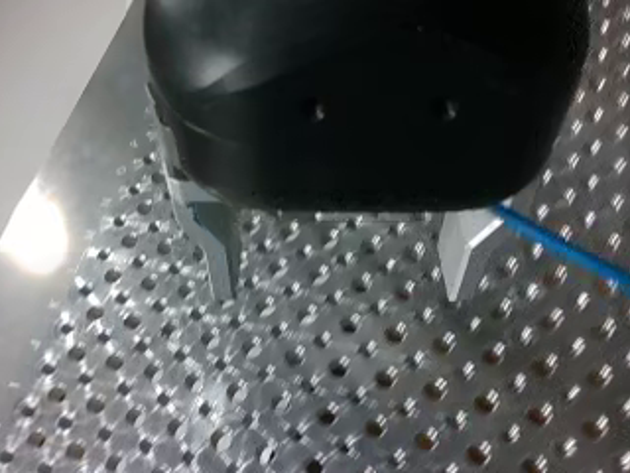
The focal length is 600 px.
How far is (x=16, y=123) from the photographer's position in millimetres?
1447

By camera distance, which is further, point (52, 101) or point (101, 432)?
point (52, 101)

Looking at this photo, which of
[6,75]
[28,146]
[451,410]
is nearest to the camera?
[451,410]

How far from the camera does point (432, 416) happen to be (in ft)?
0.788

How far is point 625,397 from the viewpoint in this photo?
0.235m

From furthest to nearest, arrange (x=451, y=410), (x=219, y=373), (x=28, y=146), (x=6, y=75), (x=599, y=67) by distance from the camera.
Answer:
(x=6, y=75) > (x=28, y=146) > (x=599, y=67) > (x=219, y=373) > (x=451, y=410)

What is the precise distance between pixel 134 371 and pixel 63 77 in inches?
55.95

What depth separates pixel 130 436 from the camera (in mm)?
252

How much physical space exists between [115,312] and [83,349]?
0.022 meters

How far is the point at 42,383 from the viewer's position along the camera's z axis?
269 mm

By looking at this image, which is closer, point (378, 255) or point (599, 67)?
point (378, 255)

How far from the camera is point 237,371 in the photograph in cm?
26.0

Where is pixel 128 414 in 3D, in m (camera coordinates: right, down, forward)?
(-0.081, 0.077, 0.257)

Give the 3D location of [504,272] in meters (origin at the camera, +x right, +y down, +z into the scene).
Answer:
(0.083, 0.016, 0.266)

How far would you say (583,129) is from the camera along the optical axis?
0.297 m

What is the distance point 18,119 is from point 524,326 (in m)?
1.483

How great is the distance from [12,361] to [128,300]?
6.0 centimetres

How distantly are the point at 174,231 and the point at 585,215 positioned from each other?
19.5cm

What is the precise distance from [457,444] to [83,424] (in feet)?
0.518

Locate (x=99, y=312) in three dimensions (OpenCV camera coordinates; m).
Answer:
(-0.104, 0.036, 0.285)

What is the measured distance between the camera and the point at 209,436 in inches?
9.75

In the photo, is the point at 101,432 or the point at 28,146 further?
the point at 28,146

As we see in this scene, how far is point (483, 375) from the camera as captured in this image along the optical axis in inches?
9.67
